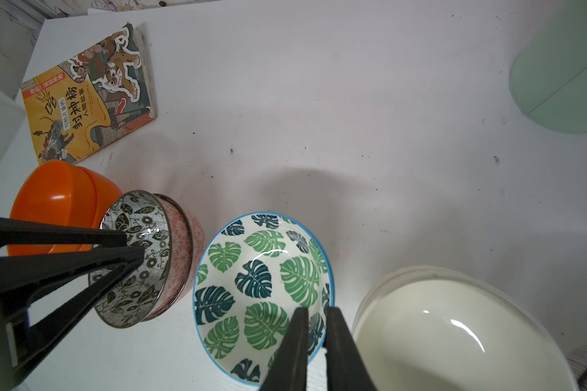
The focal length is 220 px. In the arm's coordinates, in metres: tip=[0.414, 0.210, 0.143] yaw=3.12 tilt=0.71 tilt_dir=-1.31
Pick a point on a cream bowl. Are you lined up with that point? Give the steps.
Cream bowl: at (455, 338)
Where the gripper would land if it went straight down: (336, 288)
Gap right in the picture ≈ 0.085 m
Gap up in the picture ≈ -0.033 m
Picture right, in the arm's axes = (cos(yaw), sin(yaw)) = (cos(3.12), sin(3.12)) = (-1.000, 0.022)
Picture up, in the arm's axes = (-sin(yaw), cos(yaw)) = (-0.022, -1.000)
Move = gap right × picture right + gap up × picture up = 0.085 × (-1.000, 0.022) + (-0.033) × (-0.022, -1.000) = (-0.084, 0.035) m
Target = tip + move = (0.414, 0.210) + (-0.084, 0.035) = (0.330, 0.245) m
Length of the move = √((-0.084)² + 0.035²) = 0.091 m
Lined up (within 0.02 m)? 0.091 ≥ 0.02, so no
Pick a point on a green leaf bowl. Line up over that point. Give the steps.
Green leaf bowl: at (262, 277)
Where the gripper would land if it went straight down: (336, 288)
Gap right in the picture ≈ -0.081 m
Gap up in the picture ≈ -0.002 m
Picture right, in the arm's axes = (cos(yaw), sin(yaw)) = (cos(3.12), sin(3.12)) = (-1.000, 0.022)
Picture up, in the arm's axes = (-sin(yaw), cos(yaw)) = (-0.022, -1.000)
Move = gap right × picture right + gap up × picture up = -0.081 × (-1.000, 0.022) + (-0.002) × (-0.022, -1.000) = (0.081, 0.000) m
Target = tip + move = (0.414, 0.210) + (0.081, 0.000) = (0.495, 0.210) m
Length of the move = √(0.081² + 0.000²) = 0.081 m
Lined up already (within 0.02 m)? 0.081 ≥ 0.02, so no
